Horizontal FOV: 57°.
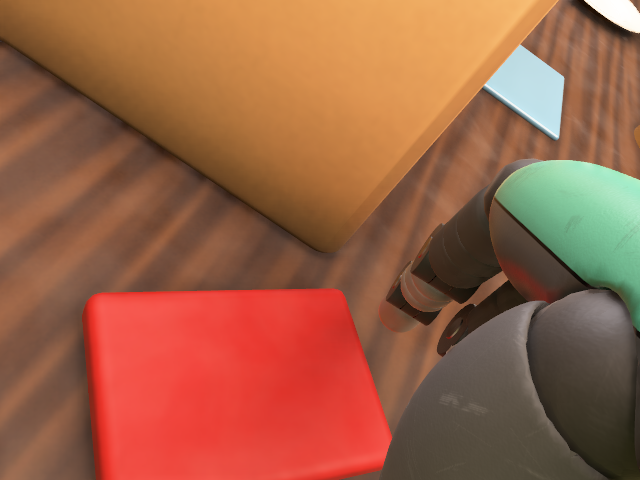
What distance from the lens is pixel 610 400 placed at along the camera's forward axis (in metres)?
0.084

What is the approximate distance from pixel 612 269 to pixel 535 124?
465mm

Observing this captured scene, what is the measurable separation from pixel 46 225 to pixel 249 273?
9.2 cm

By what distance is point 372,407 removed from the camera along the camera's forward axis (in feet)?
0.826

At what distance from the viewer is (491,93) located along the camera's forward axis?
51.9 cm

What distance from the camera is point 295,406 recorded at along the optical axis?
0.770ft

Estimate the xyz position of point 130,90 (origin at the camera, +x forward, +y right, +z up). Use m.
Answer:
(0.283, -0.092, 0.072)

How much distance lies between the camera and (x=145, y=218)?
275 millimetres

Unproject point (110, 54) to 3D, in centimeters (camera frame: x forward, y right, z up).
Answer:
(27.3, -9.8, 8.7)

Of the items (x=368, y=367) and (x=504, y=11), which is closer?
(x=504, y=11)

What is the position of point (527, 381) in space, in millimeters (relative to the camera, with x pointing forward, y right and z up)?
(91, 32, -22)

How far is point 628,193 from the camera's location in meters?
0.108

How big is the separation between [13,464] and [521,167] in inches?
7.31

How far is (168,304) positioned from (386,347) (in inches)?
4.65

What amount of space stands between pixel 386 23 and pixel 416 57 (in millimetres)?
17

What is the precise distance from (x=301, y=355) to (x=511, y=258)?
139mm

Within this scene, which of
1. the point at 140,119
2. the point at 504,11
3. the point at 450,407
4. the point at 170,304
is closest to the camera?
the point at 450,407

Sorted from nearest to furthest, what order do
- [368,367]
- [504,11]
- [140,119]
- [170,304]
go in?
[504,11], [170,304], [368,367], [140,119]

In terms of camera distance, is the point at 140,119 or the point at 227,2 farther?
the point at 140,119

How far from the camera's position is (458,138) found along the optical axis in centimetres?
45.3

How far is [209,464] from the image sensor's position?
206mm

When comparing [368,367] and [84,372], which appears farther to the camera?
[368,367]

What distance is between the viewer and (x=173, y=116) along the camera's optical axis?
11.18 inches
